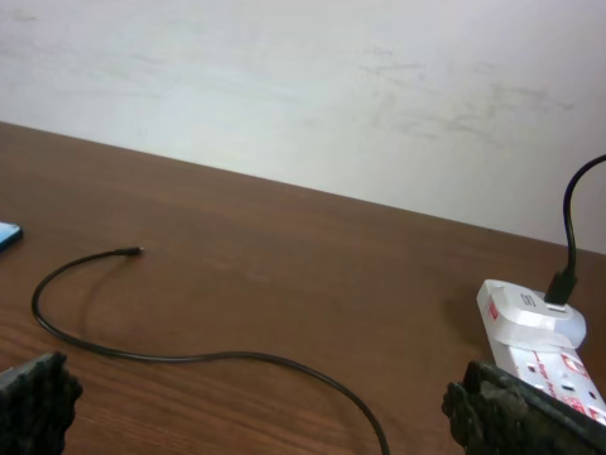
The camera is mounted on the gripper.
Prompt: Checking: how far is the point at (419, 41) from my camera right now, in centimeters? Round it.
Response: ~53 centimeters

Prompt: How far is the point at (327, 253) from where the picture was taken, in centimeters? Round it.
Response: ~48 centimeters

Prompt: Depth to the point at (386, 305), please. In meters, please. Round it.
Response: ~0.42 meters

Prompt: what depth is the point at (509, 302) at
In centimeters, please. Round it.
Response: ~35 centimeters

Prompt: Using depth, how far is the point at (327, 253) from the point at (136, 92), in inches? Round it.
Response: ~15 inches

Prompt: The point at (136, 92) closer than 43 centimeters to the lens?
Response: no

